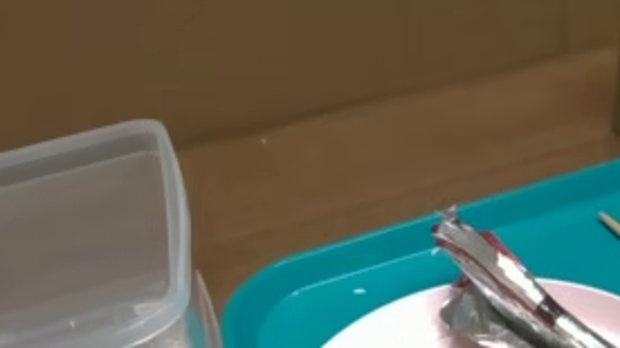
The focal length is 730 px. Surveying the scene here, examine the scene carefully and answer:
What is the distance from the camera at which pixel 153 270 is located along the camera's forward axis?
420 millimetres

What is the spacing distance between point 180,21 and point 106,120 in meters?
0.098

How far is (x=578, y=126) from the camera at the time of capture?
1.706 feet

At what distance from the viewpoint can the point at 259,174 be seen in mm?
558

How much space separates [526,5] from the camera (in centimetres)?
61.6

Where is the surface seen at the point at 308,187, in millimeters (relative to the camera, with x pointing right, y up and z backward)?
(1, -10, -521)

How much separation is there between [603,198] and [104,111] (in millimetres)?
385

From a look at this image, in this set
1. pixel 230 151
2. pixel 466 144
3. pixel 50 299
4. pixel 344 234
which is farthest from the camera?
pixel 230 151

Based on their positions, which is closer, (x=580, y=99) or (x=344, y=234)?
(x=344, y=234)

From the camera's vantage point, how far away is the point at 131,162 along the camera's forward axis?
0.391 metres

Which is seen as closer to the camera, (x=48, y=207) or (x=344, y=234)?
(x=48, y=207)

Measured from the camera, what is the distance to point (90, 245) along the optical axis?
41.1 centimetres

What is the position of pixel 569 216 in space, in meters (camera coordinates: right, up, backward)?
(0.152, -0.024, -0.412)

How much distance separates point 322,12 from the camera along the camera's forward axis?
59.5 cm

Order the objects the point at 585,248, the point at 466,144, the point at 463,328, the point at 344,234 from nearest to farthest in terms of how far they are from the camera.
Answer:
1. the point at 463,328
2. the point at 585,248
3. the point at 344,234
4. the point at 466,144

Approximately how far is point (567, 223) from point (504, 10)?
26.6 centimetres

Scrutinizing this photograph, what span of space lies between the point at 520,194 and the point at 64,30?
0.356 meters

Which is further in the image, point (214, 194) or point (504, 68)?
point (504, 68)

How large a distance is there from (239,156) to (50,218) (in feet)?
0.688

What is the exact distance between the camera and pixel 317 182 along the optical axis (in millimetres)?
525

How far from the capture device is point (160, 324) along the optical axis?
0.243m

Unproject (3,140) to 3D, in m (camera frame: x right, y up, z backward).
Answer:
(-0.229, 0.023, -0.605)

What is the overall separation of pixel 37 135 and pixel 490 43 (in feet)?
1.220
